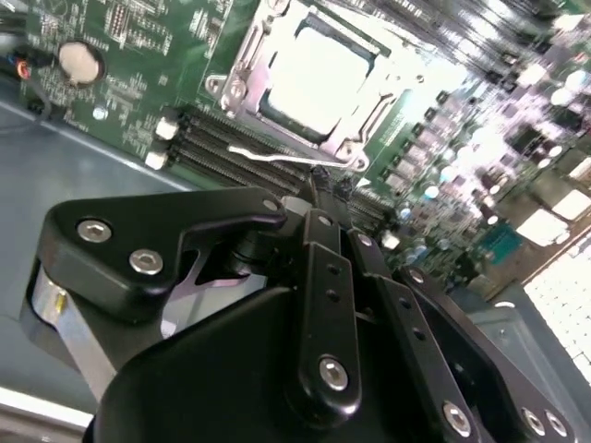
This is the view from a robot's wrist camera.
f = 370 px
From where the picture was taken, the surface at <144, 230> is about 8 cm away.
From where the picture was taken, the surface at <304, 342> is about 7 cm away.
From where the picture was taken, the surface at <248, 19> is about 18 cm away.
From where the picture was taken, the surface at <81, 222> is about 7 cm away.
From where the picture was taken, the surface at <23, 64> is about 18 cm away.
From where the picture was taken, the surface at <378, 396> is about 7 cm away.
